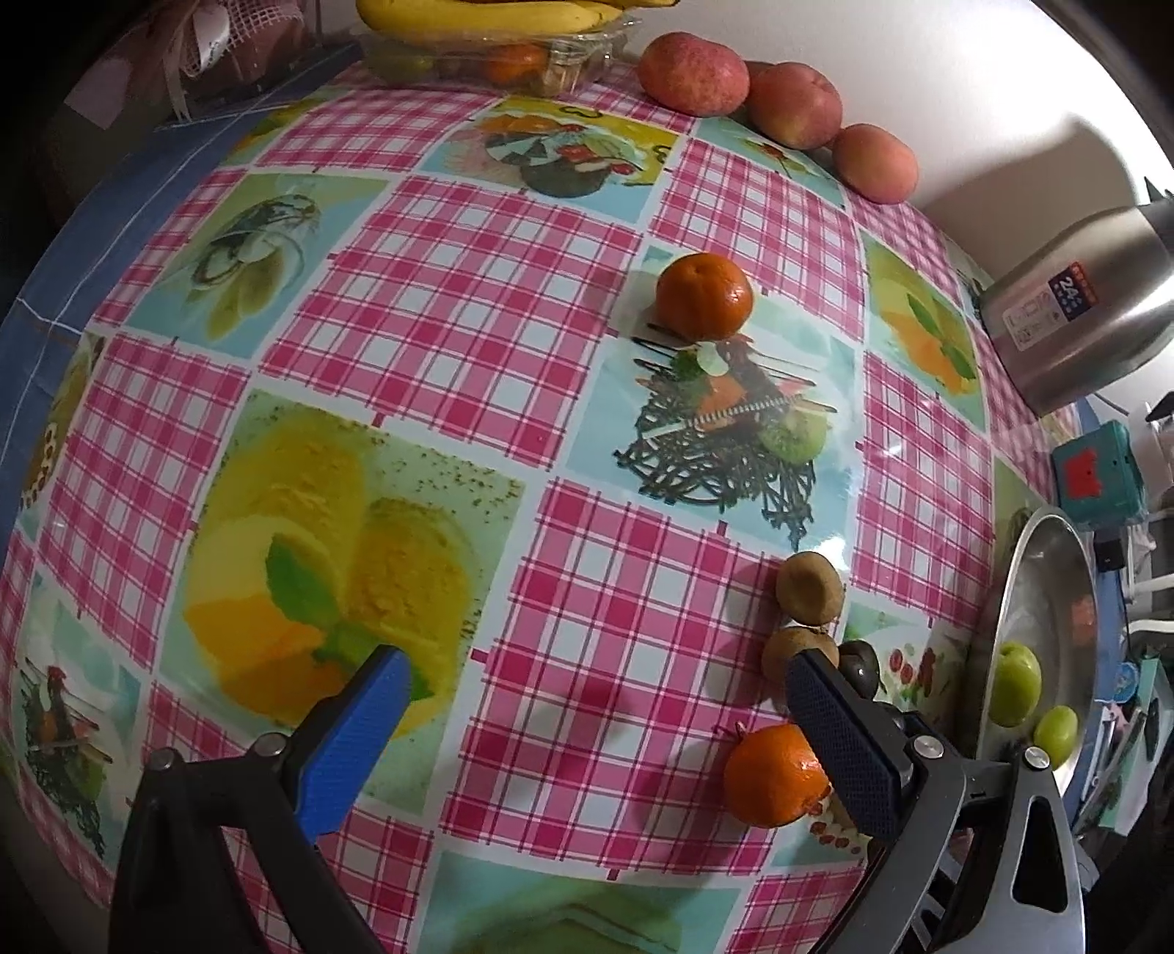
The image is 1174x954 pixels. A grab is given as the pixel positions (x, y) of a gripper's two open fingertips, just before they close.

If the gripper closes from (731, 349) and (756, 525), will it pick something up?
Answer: No

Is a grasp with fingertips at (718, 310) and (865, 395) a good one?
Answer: No

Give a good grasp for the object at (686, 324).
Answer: [[632, 272], [756, 352]]

